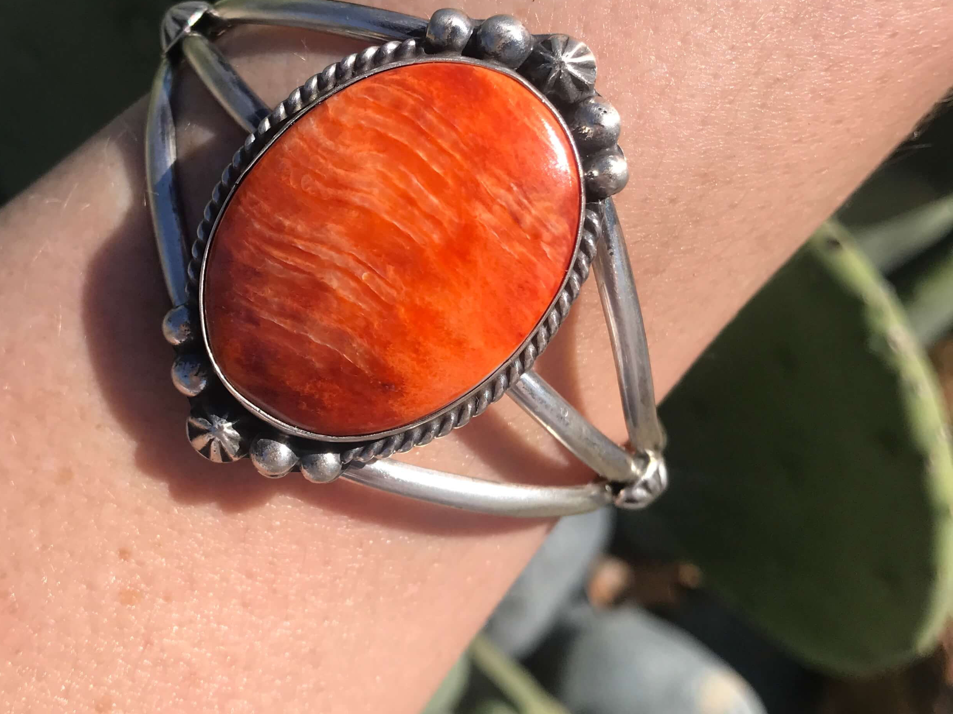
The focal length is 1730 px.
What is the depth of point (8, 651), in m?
0.176
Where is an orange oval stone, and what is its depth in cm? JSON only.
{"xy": [392, 248], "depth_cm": 16.9}
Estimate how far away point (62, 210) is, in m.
0.185
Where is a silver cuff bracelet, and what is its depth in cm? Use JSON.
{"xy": [400, 253], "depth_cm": 16.9}
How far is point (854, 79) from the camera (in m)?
0.192
